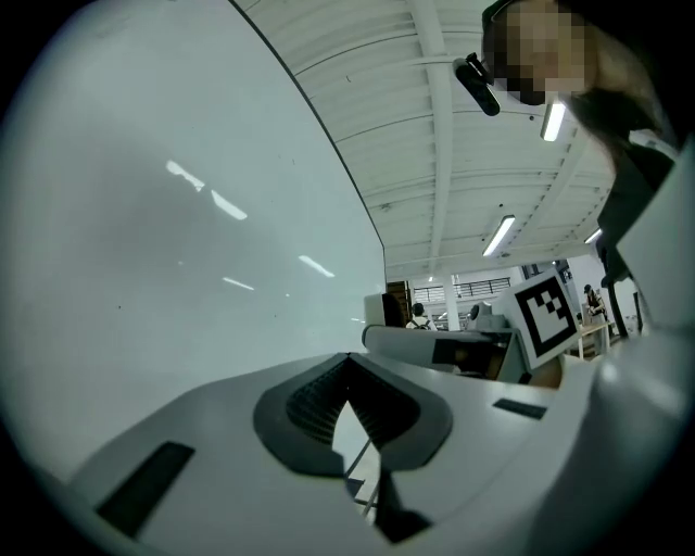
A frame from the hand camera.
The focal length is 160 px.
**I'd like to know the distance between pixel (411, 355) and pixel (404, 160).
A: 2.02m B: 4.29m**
A: 2.02m

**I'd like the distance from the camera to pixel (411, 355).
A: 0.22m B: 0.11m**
B: 0.11m

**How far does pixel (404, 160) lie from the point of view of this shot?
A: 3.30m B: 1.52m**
B: 1.52m

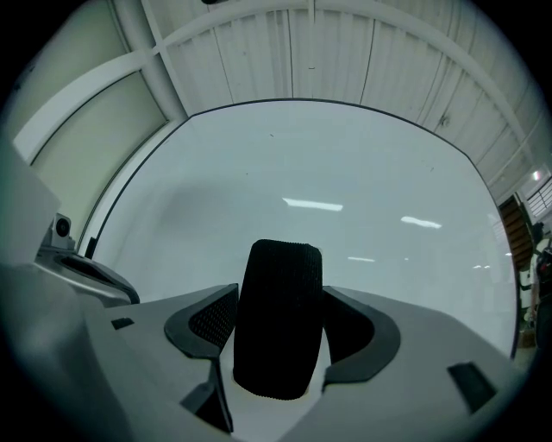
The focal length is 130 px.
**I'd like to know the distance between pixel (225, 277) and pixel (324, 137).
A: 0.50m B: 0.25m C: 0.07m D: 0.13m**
B: 0.25m

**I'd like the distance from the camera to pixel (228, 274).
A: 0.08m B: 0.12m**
B: 0.12m

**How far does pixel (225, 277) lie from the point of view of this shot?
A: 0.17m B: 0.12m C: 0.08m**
B: 0.12m

